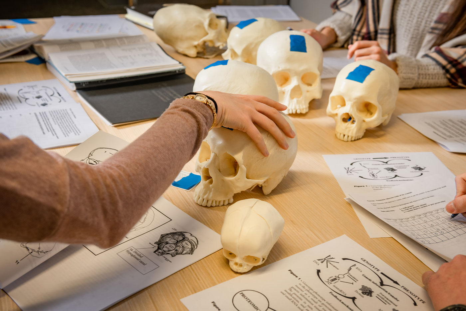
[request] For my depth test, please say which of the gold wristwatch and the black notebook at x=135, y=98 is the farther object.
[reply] The black notebook
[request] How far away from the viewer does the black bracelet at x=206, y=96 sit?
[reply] 69.2 cm
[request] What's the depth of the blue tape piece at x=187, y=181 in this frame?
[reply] 79.7 cm
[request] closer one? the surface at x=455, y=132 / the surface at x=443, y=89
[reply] The surface at x=455, y=132
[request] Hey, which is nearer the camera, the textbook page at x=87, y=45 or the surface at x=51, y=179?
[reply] The surface at x=51, y=179
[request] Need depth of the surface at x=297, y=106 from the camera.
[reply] 101.9 cm
